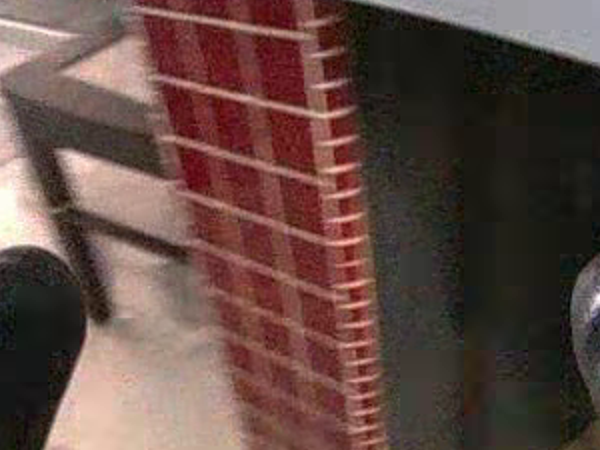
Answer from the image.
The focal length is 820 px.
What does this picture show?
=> It shows a tall red column with a pale grid of lines on it, standing in front of a dark area with a pale floor and dark furniture-like frame to the left.
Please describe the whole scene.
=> A red column with light lines forming a brick-like pattern runs from the top to the bottom of the view. To its left are a pale floor, a dark frame that looks like part of a chair or table, and a dark rounded shape at the edge. To its right is a very dark area, with a pale grey surface above it and a shiny rounded object at the edge.
Which of these two is further from the camera: point column 257, row 269, point column 5, row 345?
=> point column 257, row 269
in the picture how much farther away point column 325, row 15 is than point column 35, row 295
=> 0.349m
Estimate the camera's range to point column 241, row 267.
=> 0.628m
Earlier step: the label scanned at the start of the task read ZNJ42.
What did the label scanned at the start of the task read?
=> The label read ZNJ42.
Estimate the camera's range to the red brick-pattern column at column 251, row 153.
=> 0.535m
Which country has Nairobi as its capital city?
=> Nairobi is the capital of Kenya.
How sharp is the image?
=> The image is blurry and grainy.
